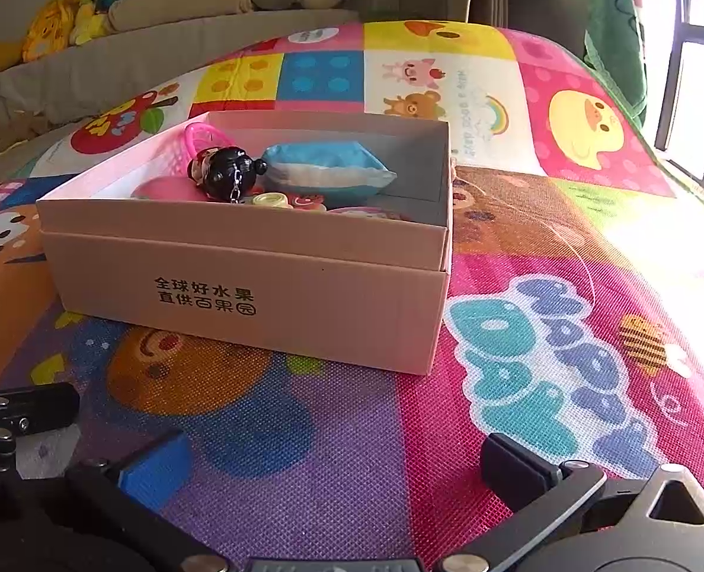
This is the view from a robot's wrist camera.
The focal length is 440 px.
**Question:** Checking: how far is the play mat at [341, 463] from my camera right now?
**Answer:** Close to 14.6 centimetres.

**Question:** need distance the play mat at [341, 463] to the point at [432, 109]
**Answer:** That's roughly 43.2 centimetres.

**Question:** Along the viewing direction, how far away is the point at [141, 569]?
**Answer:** Roughly 4.7 centimetres from the viewpoint.

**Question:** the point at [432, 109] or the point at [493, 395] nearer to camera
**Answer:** The point at [493, 395] is nearer.

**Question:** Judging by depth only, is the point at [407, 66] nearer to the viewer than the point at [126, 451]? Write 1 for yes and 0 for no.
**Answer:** 0

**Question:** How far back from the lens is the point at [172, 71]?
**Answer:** That's 110.8 centimetres.

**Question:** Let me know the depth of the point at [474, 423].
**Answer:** Around 16.2 centimetres.

